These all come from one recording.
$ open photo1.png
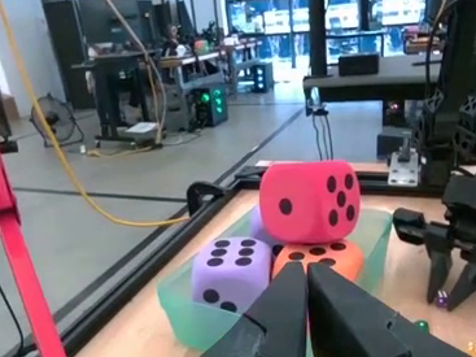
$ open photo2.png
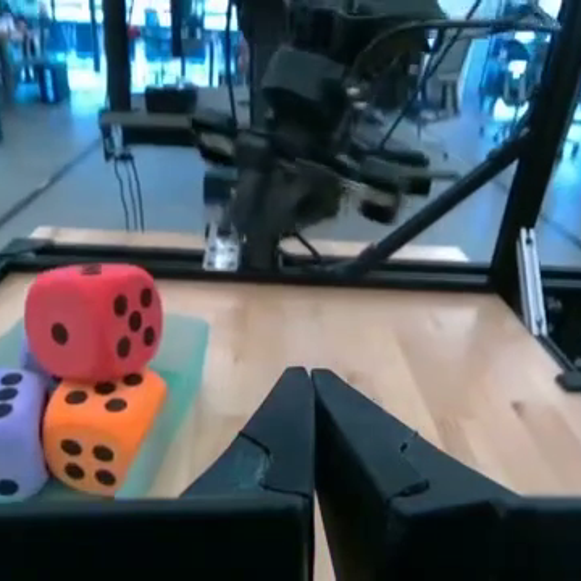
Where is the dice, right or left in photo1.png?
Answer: right
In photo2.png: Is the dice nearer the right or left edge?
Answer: left
